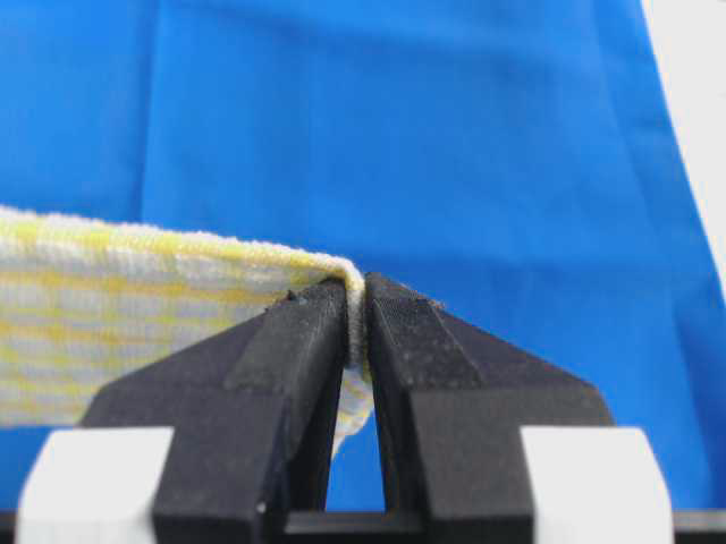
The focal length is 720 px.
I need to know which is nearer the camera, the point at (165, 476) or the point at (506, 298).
point at (165, 476)
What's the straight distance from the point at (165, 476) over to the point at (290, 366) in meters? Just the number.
0.030
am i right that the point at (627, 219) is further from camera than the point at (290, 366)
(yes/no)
Yes.
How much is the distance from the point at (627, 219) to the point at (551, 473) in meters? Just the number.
0.333
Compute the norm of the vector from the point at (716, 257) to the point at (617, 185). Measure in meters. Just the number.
0.063
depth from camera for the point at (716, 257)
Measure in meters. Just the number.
0.379
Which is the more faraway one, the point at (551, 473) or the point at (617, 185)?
point at (617, 185)
